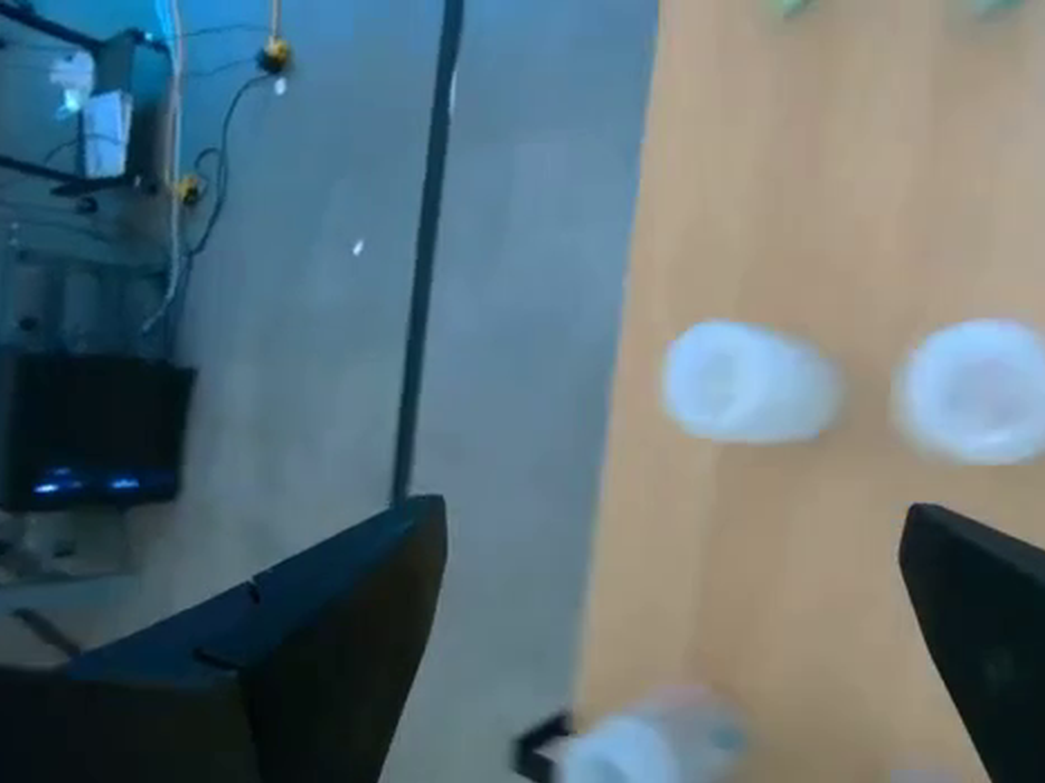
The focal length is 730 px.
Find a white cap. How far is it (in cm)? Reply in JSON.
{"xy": [985, 388], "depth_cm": 15.7}
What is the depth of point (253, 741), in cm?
6.0
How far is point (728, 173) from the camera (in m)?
0.257
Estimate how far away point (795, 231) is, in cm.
24.3
